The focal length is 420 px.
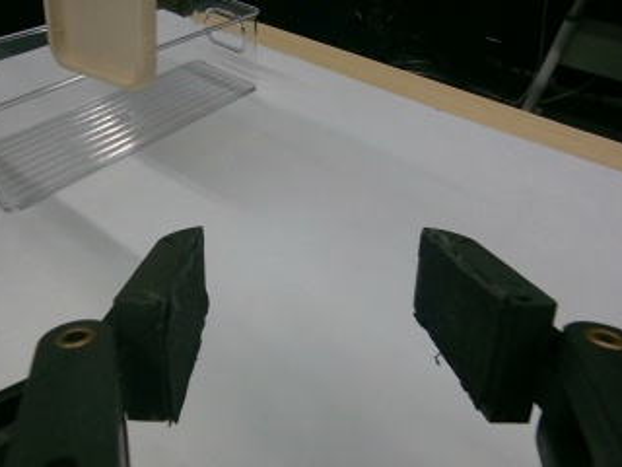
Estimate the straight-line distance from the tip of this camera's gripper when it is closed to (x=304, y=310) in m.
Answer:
0.131

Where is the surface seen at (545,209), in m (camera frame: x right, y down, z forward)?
(0.166, -0.017, 0.314)

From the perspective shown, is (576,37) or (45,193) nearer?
(45,193)

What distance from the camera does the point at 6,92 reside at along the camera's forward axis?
12.49 inches

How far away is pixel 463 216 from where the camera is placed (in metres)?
0.302

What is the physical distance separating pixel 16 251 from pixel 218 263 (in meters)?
0.128

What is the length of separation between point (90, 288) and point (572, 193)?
13.35 inches

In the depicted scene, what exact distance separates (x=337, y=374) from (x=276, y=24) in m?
1.601

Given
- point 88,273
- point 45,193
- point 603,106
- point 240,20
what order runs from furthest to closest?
point 603,106 > point 240,20 > point 45,193 > point 88,273

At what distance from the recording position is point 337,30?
154.0cm

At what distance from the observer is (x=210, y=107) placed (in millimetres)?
382

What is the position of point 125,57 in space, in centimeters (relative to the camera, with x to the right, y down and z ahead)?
(-9.4, -8.9, 20.6)

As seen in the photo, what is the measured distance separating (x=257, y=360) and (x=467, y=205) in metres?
0.189

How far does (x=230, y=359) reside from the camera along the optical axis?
0.214m

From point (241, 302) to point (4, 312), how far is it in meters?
0.132

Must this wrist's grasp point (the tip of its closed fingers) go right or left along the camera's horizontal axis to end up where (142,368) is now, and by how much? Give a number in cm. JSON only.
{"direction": "left", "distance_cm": 2.7}

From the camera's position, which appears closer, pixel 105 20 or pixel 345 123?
pixel 105 20

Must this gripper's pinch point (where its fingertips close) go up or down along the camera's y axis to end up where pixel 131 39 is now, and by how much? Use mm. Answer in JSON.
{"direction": "up", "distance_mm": 102}

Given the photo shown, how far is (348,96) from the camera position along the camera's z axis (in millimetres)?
414

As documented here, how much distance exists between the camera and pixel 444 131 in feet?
1.239

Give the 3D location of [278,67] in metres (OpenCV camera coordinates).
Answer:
(-0.035, -0.178, 0.451)

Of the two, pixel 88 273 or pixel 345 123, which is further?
pixel 345 123

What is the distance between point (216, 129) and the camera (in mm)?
359

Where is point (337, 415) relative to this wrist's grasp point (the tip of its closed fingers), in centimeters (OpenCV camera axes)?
(1.3, 7.9, 8.6)

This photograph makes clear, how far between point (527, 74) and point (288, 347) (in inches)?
74.91

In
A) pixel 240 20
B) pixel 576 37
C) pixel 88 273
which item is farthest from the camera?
pixel 576 37

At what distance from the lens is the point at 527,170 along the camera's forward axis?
1.131 ft
